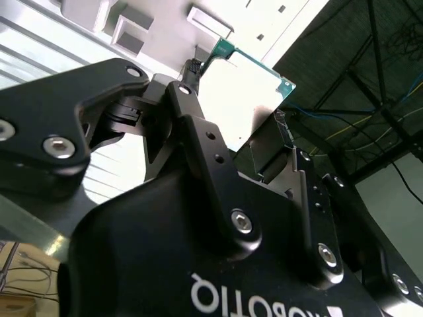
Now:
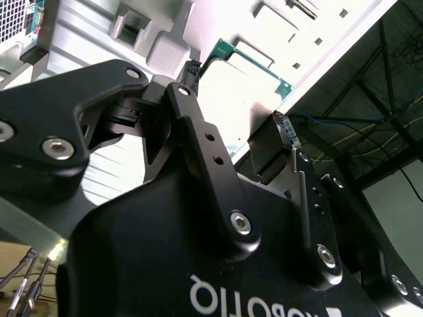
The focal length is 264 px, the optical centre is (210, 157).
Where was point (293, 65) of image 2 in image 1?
[257, 36]
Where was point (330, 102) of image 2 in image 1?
[321, 95]
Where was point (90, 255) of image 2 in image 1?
on the gripper
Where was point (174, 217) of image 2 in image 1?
on the gripper
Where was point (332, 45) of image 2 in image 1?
[296, 12]
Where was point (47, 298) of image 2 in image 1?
[33, 293]
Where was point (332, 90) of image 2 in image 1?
[324, 82]
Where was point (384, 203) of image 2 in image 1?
[376, 197]
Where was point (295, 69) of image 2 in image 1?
[259, 41]
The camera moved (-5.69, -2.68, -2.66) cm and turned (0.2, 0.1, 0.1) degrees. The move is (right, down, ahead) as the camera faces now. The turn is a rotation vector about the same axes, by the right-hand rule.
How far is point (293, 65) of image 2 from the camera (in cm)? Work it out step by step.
In image 1: (257, 36)
Lens distortion: small
Without the rotation = (257, 36) rotated by (-0.2, -0.1, -0.1) degrees = (256, 37)
Disparity in x = 256 − 293 = -37 px
Pixels from centre = 256 − 210 = 46 px
Depth = (focal length × move right − pixels from centre × move ahead) ÷ disparity = (264 × (-5.69) − 46 × (-2.66)) ÷ (-37) = (-1502.16 − (-122.36)) ÷ (-37) = -1379.8 ÷ (-37) = 37.3 cm
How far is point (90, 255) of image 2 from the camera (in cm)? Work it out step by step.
In image 1: it moves with the camera, so can't triangulate
Depth ≈ 5.4 cm
